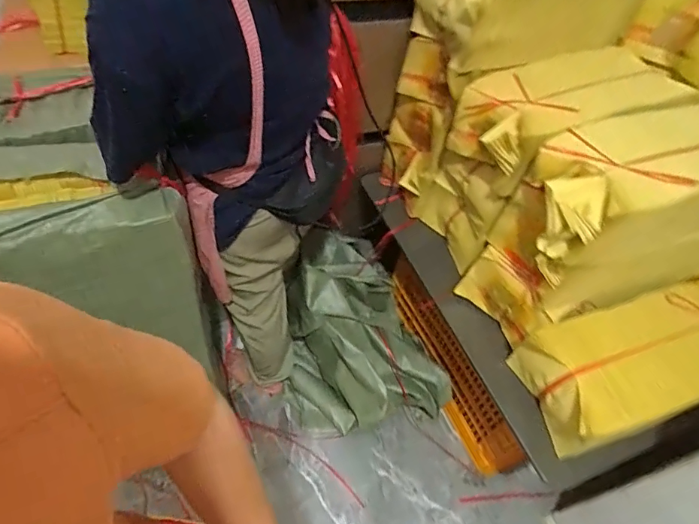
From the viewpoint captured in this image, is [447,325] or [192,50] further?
[447,325]

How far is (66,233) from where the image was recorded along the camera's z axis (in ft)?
2.415

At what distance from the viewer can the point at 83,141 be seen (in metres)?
0.866

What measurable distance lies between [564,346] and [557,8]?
2.357 ft

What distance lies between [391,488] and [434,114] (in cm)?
107.6

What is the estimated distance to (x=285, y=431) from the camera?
1.398 metres

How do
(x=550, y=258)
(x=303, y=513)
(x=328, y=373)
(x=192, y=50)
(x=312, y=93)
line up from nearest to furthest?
(x=192, y=50) → (x=312, y=93) → (x=550, y=258) → (x=303, y=513) → (x=328, y=373)

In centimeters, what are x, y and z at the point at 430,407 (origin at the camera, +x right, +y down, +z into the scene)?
(25.6, 46.6, 147.1)

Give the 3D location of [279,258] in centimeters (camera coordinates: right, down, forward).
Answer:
(-15.8, -0.9, 100.1)

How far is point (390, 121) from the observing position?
1.421 m

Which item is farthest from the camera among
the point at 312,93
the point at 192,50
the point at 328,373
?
the point at 328,373

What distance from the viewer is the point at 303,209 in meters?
0.899

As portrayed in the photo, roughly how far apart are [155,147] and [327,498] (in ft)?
3.545

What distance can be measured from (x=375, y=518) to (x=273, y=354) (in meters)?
0.559

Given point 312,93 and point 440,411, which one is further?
point 440,411

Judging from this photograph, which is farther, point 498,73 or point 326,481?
point 326,481

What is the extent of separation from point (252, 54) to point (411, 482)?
1236 mm

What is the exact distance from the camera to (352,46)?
3.475 feet

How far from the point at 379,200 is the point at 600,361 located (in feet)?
2.695

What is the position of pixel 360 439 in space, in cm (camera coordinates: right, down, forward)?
(3.2, 55.2, 142.5)

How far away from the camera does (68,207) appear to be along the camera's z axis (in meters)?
0.753

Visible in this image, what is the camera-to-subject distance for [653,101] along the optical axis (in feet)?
3.490

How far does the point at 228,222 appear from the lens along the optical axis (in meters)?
0.860
